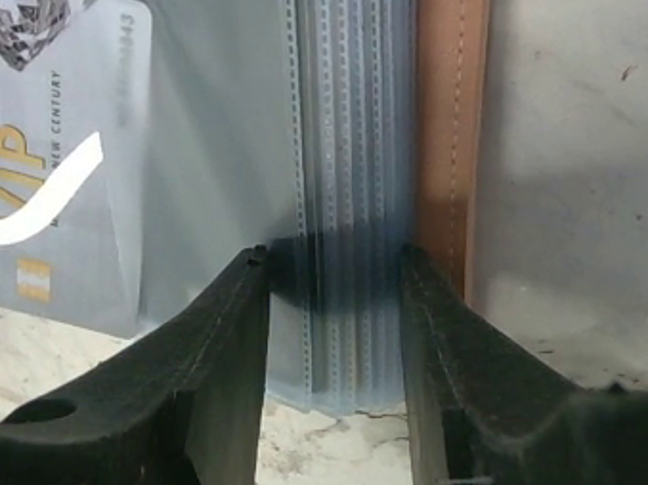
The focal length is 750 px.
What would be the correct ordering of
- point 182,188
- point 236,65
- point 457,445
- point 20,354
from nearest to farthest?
point 457,445, point 236,65, point 182,188, point 20,354

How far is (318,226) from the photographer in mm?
143

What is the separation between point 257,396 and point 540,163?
0.215 feet

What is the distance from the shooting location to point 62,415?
7.5 cm

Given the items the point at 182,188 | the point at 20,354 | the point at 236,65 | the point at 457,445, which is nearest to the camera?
the point at 457,445

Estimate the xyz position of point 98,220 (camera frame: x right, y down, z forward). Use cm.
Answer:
(-5.1, -0.5, 17.5)

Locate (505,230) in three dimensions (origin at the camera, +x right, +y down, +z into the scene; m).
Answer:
(0.036, -0.003, 0.147)

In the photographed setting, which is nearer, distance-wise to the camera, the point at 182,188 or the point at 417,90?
the point at 417,90

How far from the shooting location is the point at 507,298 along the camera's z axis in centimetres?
15.4

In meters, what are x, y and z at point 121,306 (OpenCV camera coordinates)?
(-0.049, 0.015, 0.187)

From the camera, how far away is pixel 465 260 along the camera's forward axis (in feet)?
0.488

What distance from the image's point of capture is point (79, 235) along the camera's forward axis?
7.02 inches

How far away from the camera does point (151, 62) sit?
147 millimetres

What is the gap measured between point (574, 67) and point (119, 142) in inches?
3.73

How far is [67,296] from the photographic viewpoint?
18.9cm

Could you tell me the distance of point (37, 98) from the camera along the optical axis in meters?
0.163

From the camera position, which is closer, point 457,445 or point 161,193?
point 457,445

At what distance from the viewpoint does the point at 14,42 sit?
0.158m

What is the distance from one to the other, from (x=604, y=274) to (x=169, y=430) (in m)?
0.095

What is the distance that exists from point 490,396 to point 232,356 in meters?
0.040

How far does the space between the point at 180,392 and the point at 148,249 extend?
3.70 inches

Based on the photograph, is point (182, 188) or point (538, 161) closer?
point (538, 161)

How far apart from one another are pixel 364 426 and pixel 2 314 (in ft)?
0.433
